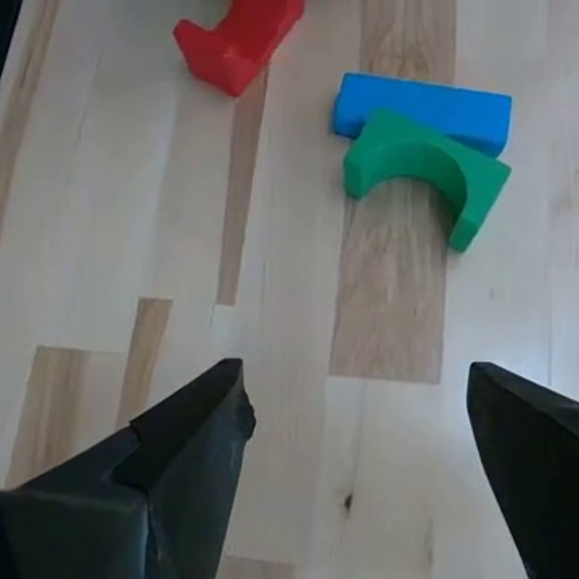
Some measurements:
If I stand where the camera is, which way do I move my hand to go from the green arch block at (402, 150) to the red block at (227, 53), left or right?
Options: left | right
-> left
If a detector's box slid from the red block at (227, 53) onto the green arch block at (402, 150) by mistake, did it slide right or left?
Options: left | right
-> right
